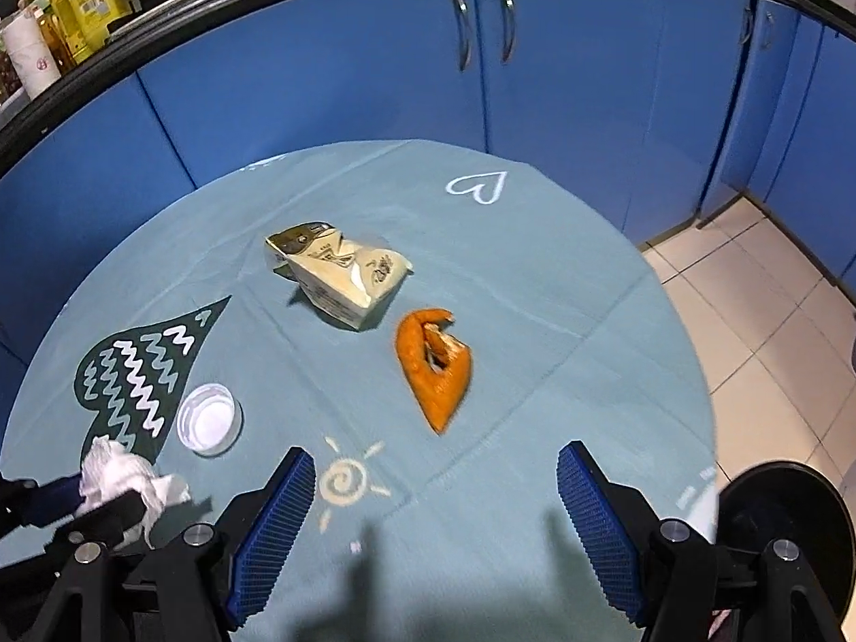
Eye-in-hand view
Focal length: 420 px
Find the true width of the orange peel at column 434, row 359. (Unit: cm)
3.5cm
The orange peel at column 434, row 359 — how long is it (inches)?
2.1in
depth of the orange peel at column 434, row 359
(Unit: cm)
21.5cm
